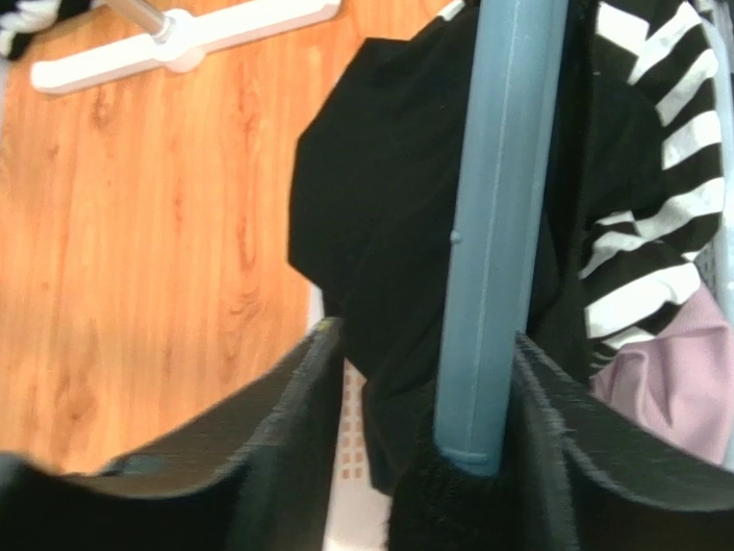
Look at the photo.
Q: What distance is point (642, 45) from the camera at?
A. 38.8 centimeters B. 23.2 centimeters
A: A
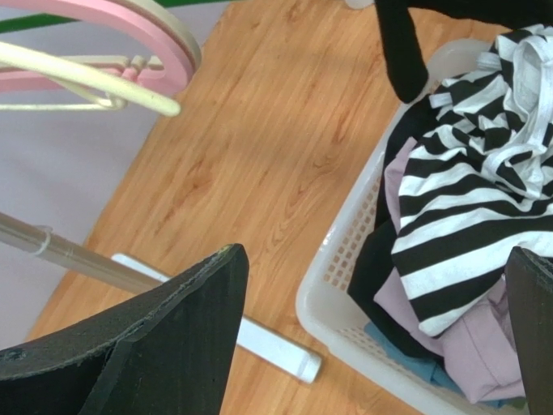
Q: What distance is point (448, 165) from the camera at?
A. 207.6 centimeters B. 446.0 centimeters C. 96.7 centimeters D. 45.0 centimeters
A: D
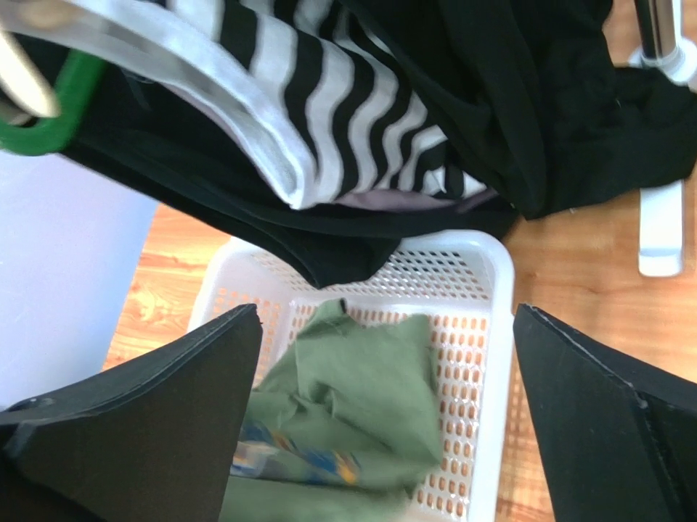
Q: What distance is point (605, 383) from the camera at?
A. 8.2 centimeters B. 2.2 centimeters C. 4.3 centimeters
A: A
